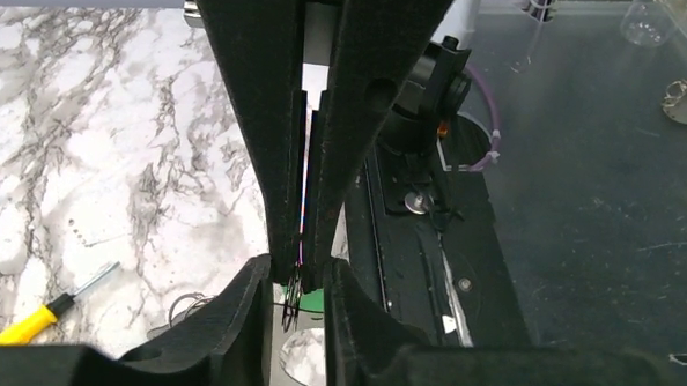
- The screwdriver at x=20, y=333 right of the gripper?
- no
- How far is the screwdriver at x=20, y=333 beyond where the jaws currently end, along the gripper axis? Report lengths in inches. Tell me briefly.
- About 3.1 inches along the axis.
